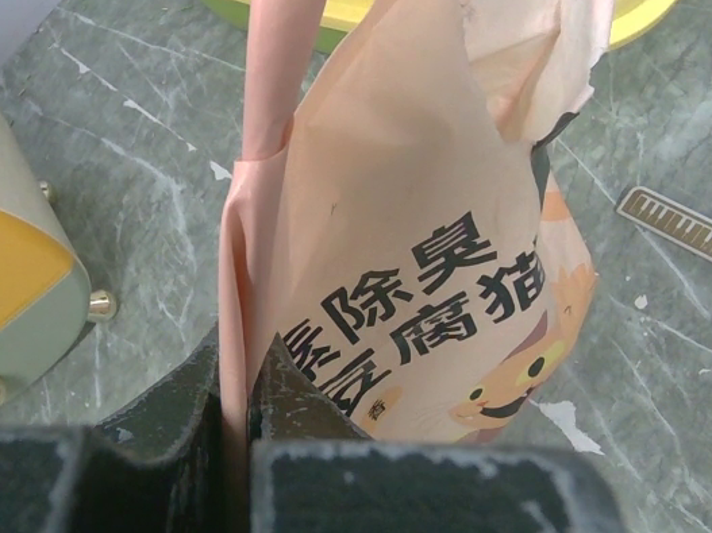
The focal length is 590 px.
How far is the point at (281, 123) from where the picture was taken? about 3.1 in
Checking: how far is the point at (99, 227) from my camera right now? about 17.8 in
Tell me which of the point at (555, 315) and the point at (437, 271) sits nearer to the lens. the point at (437, 271)
